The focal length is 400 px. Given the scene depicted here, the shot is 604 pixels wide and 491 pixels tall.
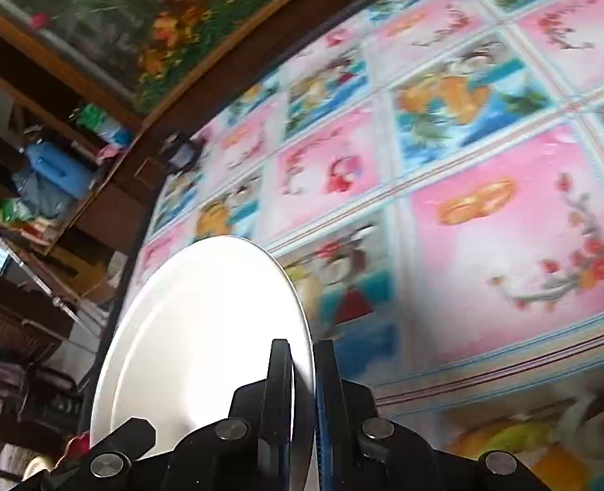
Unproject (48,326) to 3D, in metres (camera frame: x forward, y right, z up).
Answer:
(3.226, -2.433, -0.766)

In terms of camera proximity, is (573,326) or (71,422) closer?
(573,326)

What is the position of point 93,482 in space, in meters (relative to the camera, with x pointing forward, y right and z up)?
(0.059, -0.040, -0.045)

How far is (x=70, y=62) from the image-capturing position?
1.26m

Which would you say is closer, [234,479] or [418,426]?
[234,479]

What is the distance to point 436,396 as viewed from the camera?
0.19 meters

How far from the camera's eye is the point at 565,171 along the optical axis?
7.74 inches

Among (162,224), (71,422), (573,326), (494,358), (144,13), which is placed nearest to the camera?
(573,326)

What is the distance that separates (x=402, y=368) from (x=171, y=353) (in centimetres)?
12.7

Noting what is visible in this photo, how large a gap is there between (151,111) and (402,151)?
141.9 centimetres

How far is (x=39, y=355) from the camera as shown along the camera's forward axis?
11.091 feet

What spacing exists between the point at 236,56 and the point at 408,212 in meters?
1.18

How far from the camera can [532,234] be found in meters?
0.20

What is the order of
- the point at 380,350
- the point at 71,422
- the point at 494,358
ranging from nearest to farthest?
the point at 494,358 < the point at 380,350 < the point at 71,422

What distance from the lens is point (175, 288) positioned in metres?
0.19

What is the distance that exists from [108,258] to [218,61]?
56.31 inches

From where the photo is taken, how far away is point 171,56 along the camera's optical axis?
1.28m

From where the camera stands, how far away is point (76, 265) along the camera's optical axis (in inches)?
82.55

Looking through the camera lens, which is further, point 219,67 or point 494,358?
point 219,67

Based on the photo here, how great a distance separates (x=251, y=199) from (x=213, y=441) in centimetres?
37.5

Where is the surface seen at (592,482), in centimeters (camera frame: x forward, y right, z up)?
(11.2, 12.2, -9.8)

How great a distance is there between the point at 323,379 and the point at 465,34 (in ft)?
1.22

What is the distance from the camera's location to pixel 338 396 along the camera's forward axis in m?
0.09
